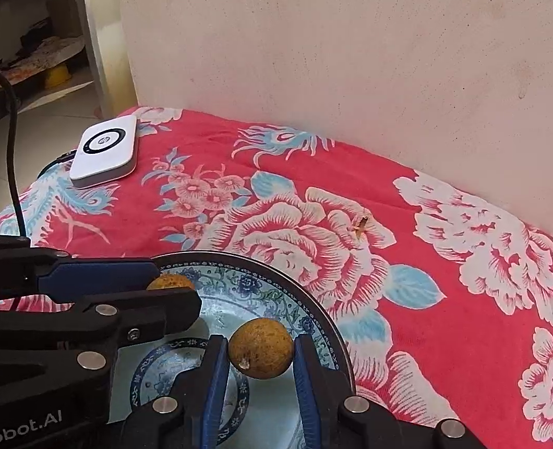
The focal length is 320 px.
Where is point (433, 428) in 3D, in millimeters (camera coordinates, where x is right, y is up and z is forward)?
(44, -53, 66)

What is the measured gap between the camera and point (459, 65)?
186mm

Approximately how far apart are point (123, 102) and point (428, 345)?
1520 mm

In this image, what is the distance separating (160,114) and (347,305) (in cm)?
27.5

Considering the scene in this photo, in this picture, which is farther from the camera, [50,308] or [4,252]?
[50,308]

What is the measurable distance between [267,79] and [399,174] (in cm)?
13.7

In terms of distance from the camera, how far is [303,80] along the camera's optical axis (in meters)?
0.250

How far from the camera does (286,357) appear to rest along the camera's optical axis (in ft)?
0.352

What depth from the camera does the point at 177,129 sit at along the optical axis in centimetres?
29.5

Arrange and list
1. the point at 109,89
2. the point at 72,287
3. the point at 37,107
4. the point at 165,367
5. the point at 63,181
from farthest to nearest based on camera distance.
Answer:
the point at 37,107 → the point at 109,89 → the point at 63,181 → the point at 165,367 → the point at 72,287

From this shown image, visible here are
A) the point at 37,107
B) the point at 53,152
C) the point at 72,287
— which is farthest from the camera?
the point at 37,107

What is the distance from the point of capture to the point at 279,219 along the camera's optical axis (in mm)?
208

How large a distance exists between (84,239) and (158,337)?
13.4 cm

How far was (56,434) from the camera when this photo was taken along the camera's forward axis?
1.75 inches

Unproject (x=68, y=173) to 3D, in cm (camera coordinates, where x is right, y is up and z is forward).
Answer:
(-19.1, 5.3, 25.2)

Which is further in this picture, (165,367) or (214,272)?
(214,272)

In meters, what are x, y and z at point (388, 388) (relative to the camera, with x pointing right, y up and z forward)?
(0.055, -0.077, 0.134)

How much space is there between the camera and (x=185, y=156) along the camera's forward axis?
0.260 metres

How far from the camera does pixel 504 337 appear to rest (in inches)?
5.96

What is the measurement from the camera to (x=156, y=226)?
20.3 cm

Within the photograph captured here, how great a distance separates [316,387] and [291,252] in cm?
10.9

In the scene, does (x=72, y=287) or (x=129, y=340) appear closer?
(x=129, y=340)

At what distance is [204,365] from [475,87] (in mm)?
246
